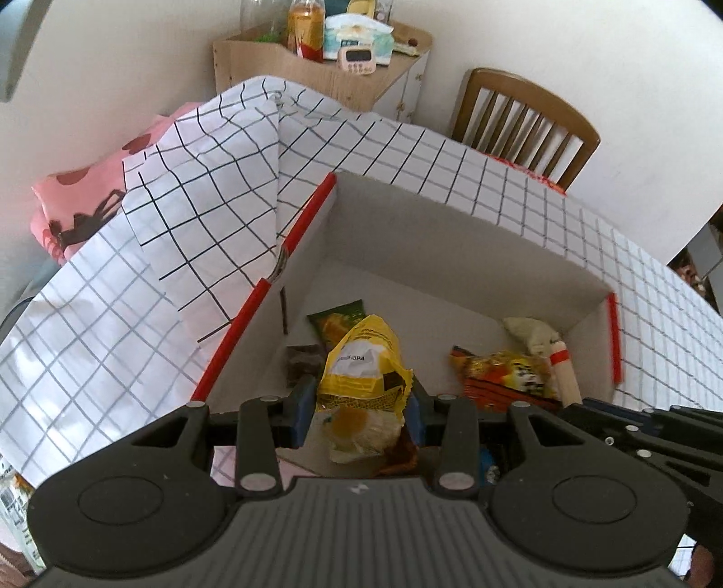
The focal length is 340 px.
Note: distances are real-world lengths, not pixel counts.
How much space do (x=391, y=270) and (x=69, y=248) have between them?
1.185 feet

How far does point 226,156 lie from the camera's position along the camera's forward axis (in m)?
0.38

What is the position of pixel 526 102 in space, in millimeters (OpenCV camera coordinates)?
(521, -615, 821)

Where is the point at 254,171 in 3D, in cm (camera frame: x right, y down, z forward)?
(-13.0, -16.2, 38.7)

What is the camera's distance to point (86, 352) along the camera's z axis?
23.5 cm

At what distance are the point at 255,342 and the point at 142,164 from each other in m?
0.37

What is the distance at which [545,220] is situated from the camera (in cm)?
44.5

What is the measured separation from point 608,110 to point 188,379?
49.60 inches

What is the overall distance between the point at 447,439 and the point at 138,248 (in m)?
0.35

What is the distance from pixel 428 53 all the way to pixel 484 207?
0.74 m

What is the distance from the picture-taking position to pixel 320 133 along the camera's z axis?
45.1 cm

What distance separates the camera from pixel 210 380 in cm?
16.1

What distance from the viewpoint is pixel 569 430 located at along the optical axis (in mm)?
72

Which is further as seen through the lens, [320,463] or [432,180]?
[432,180]

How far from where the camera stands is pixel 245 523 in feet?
0.15

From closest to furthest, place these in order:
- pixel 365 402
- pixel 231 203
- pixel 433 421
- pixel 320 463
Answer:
pixel 433 421
pixel 365 402
pixel 320 463
pixel 231 203

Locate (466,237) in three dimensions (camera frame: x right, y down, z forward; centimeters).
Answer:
(9.2, -5.4, 27.4)

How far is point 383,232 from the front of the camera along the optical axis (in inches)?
11.72

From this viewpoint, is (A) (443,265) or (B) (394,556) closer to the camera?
(B) (394,556)

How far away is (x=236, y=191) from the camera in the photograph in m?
0.37

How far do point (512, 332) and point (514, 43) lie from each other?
95.3cm

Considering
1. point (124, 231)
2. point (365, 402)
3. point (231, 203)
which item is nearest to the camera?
point (365, 402)

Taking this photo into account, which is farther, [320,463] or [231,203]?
[231,203]
